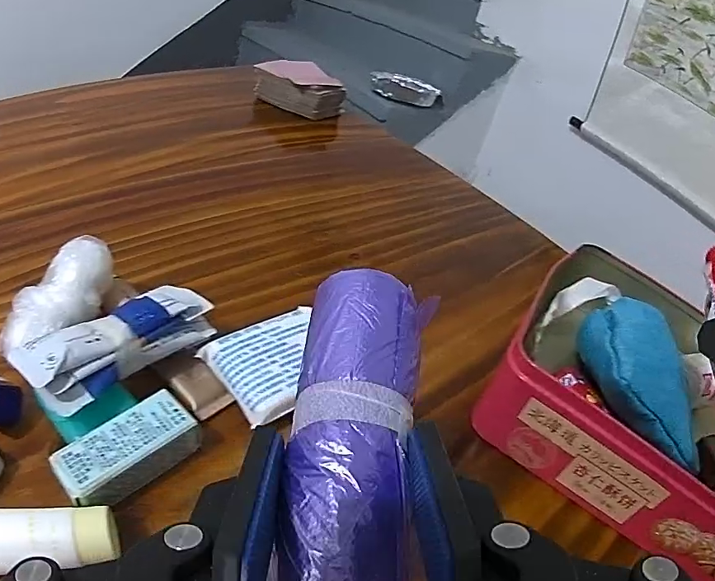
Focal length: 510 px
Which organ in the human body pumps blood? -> The heart
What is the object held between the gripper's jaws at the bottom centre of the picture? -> A roll of purple plastic bags
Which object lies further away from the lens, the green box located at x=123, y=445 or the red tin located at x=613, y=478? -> The red tin.
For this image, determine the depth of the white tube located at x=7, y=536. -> 14.2 cm.
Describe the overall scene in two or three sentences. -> A gripper holds a purple plastic roll over a glossy wooden table. Small packets and boxes are gathered on the left, and an open reddish-pink tin with a blue item inside sits on the right. Behind the table are grey steps, a pale wall and part of a hanging scroll.
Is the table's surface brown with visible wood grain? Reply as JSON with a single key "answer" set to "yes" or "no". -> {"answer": "yes"}
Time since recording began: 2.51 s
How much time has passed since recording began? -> 2.51 seconds
